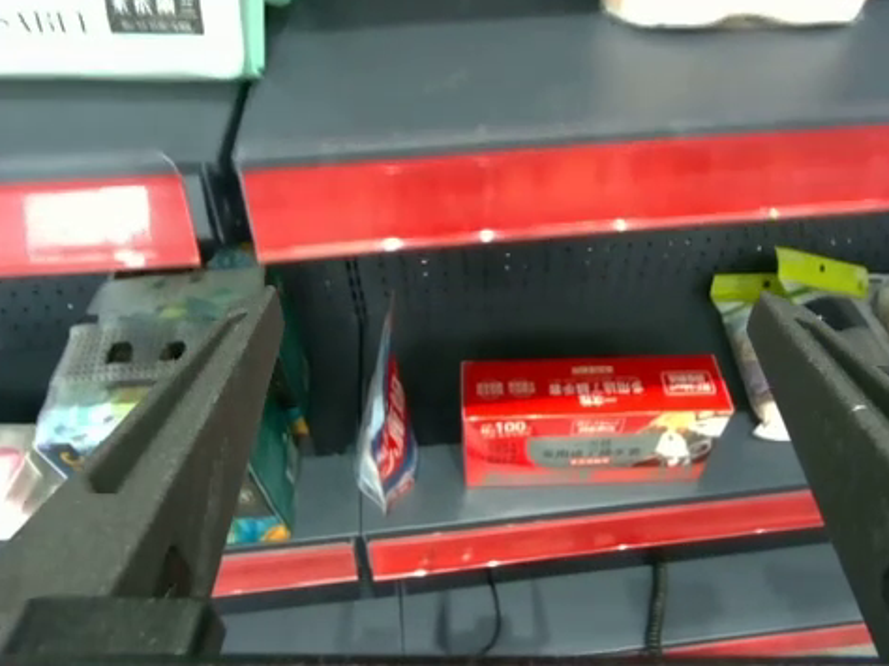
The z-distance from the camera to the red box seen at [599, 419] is 54.0 centimeters.
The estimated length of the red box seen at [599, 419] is 23.7 centimeters.
